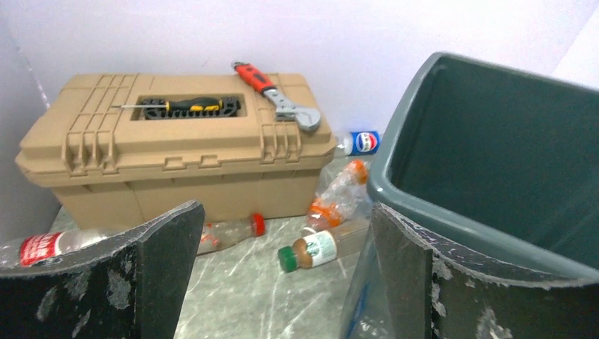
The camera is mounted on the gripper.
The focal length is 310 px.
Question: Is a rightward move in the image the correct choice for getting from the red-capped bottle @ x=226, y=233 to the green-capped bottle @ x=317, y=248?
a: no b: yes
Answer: b

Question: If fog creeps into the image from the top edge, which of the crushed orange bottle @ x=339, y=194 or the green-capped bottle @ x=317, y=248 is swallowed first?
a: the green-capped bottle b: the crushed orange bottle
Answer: b

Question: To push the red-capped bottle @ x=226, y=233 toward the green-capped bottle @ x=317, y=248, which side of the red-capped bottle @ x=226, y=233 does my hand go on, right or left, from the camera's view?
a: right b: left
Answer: b

